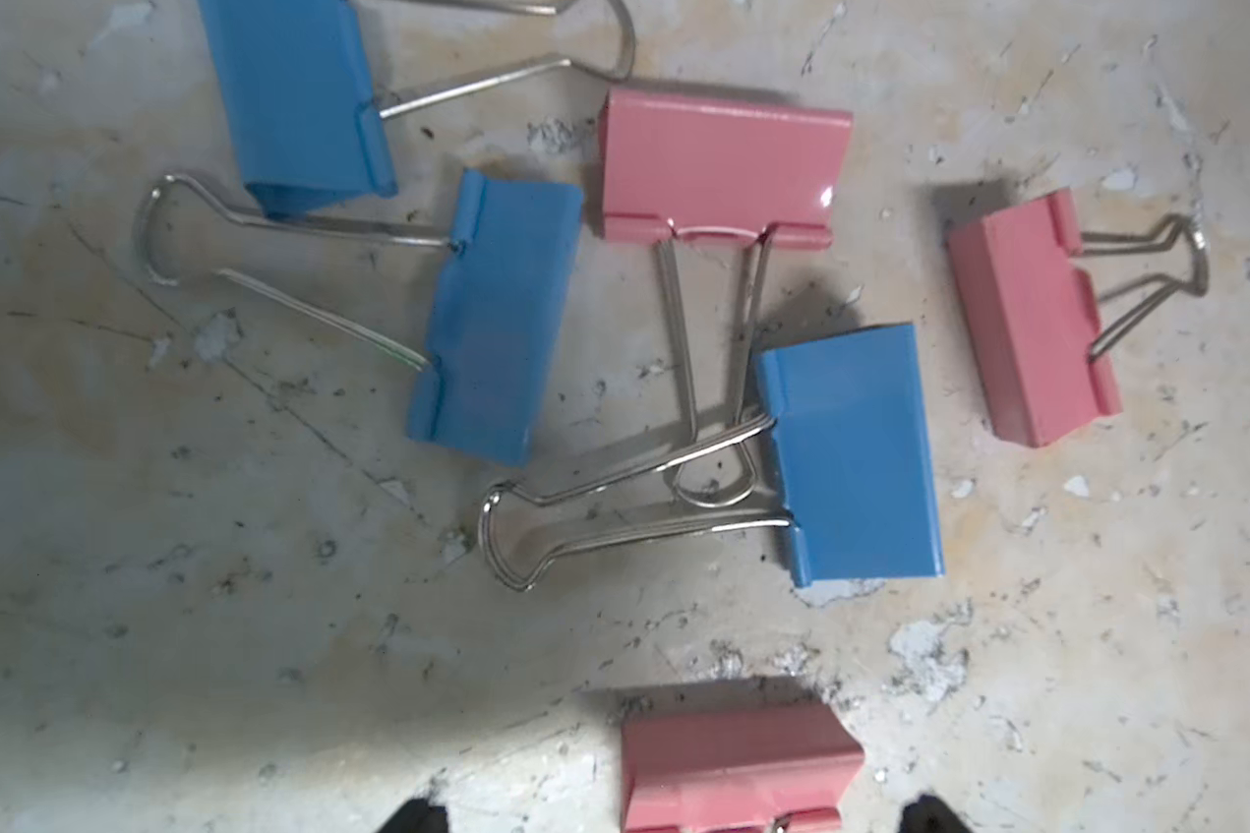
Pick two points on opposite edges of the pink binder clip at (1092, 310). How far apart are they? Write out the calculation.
Actual size ~ 5.1 cm
Edge pixels: (1062, 190), (1118, 412)
Apparent size = sqrt((1118 - 1062)**2 + (412 - 190)**2) = 229 px
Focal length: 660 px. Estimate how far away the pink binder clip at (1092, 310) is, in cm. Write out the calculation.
Depth = focal length * actual size / apparent size = 660 * 5.1 / 229 = 14.7 cm
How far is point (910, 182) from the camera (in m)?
0.16
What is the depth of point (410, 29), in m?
0.13
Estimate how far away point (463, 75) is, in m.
0.14
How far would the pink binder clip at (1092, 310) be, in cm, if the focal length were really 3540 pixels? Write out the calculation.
Depth = focal length * actual size / apparent size = 3540 * 5.1 / 229 = 78.8 cm
